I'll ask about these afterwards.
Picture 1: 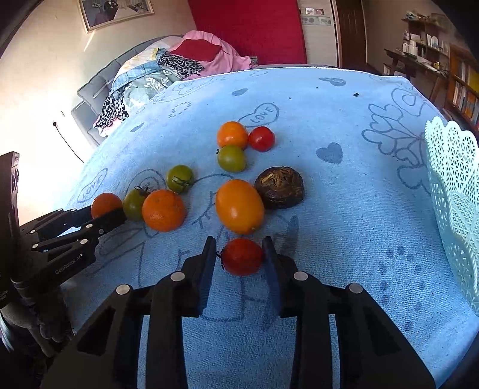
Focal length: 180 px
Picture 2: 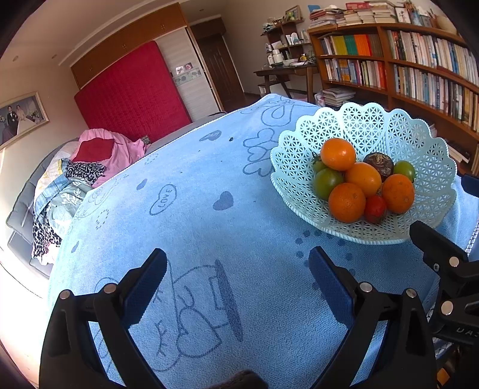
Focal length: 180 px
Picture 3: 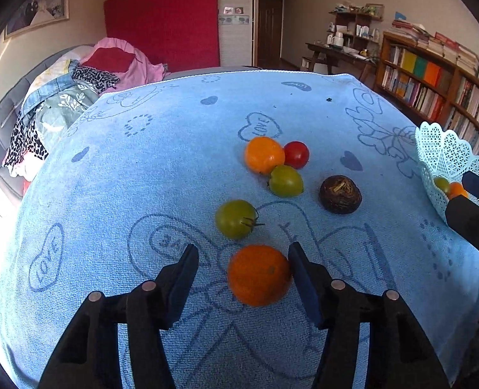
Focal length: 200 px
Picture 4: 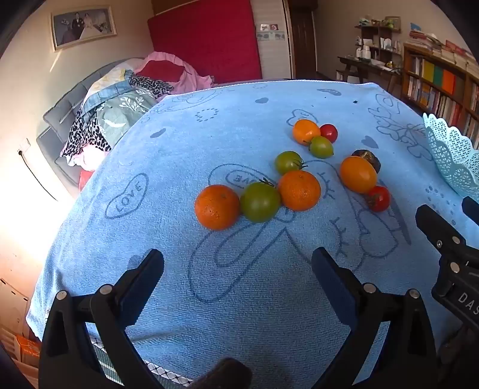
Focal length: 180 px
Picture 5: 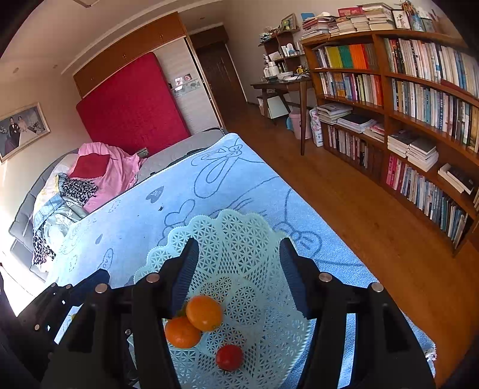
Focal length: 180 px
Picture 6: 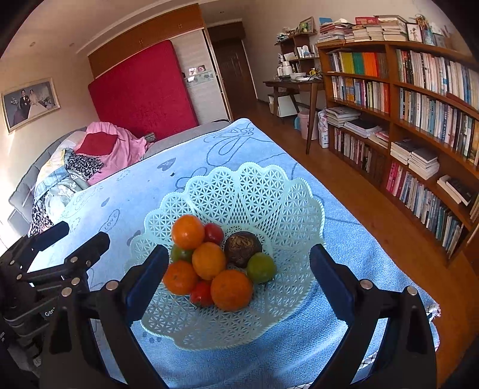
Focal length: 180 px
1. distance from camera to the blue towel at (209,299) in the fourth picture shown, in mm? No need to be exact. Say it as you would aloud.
one hundred nineteen millimetres
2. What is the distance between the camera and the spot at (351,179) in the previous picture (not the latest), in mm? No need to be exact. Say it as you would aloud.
one thousand two hundred sixty-one millimetres
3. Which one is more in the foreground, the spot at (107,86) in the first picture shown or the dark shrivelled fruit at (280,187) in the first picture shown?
the dark shrivelled fruit at (280,187) in the first picture shown
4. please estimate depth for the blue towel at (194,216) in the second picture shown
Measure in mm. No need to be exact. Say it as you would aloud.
two hundred fifty-three millimetres
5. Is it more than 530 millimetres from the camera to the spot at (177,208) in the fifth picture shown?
nope
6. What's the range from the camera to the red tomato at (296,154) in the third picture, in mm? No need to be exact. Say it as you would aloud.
one hundred eighty-five millimetres
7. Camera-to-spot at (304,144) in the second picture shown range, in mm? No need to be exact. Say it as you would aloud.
two hundred twenty-nine millimetres
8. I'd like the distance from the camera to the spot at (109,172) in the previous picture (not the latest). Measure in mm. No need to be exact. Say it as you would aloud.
one thousand five hundred three millimetres
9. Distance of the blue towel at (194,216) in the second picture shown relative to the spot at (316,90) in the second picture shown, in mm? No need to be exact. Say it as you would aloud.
two thousand two hundred seven millimetres
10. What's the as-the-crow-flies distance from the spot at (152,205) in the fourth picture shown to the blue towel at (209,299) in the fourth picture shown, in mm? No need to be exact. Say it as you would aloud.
one hundred twenty-four millimetres
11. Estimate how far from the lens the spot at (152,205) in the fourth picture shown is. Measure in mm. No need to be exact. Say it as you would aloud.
one hundred ninety-two millimetres
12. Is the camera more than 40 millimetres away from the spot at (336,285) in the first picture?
yep
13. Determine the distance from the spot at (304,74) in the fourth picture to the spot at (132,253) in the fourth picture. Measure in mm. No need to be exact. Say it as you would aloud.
five thousand two hundred one millimetres
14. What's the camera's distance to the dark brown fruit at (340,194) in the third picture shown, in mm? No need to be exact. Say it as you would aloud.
one hundred forty-nine millimetres
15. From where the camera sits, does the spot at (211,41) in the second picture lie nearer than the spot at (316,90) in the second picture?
nope
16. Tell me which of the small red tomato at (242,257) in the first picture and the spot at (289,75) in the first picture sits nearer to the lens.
the small red tomato at (242,257) in the first picture
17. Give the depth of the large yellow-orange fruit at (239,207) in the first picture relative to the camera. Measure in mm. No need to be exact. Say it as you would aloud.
one hundred twenty-seven millimetres
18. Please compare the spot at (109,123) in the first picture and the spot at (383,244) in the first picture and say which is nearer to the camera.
the spot at (383,244) in the first picture
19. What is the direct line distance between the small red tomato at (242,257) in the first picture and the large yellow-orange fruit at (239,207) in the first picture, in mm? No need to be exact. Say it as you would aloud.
thirty-five millimetres
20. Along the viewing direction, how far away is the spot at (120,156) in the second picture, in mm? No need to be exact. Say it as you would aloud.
one thousand four hundred eighty millimetres
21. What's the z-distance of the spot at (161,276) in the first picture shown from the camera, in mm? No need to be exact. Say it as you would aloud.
one hundred thirty-four millimetres
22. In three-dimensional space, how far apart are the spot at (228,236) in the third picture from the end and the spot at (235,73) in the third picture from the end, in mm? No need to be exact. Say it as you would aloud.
three thousand one hundred twenty-nine millimetres
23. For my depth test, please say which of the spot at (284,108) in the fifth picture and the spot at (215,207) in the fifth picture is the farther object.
the spot at (284,108) in the fifth picture
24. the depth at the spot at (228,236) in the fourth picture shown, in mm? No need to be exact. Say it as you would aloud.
one hundred fifty-six millimetres
